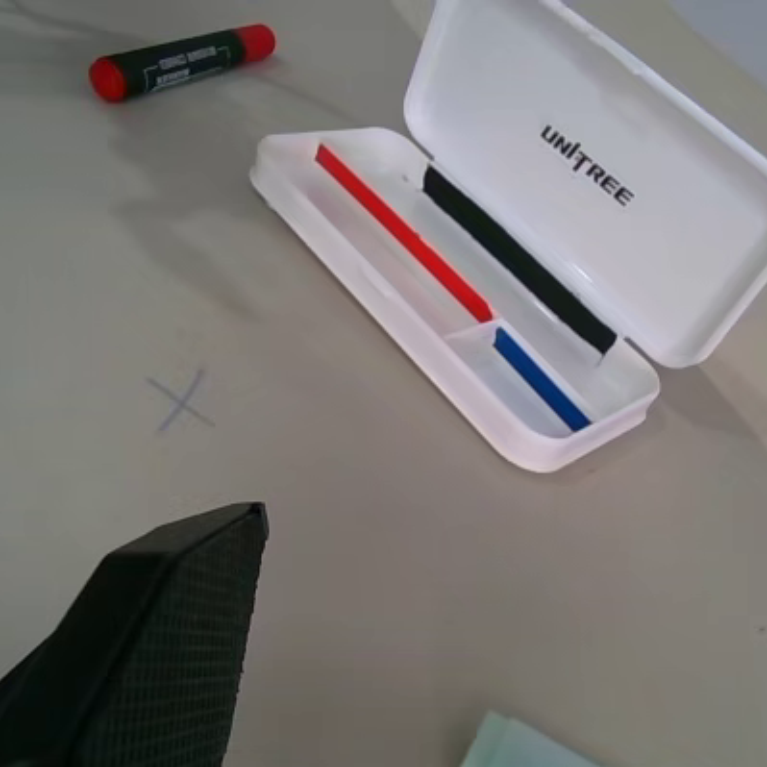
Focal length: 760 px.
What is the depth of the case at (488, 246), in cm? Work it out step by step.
Real size ≈ 14.2 cm
Edge pixels: (392, 335), (665, 83)
Size in pixels = sqrt((665 - 392)^2 + (335 - 83)^2) = 372 px
Distance from the camera = focal length * real size / size in pixels = 760 * 14.2 / 372 = 29.0 cm
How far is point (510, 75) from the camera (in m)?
0.337
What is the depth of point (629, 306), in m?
0.333
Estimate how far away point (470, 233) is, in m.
0.373
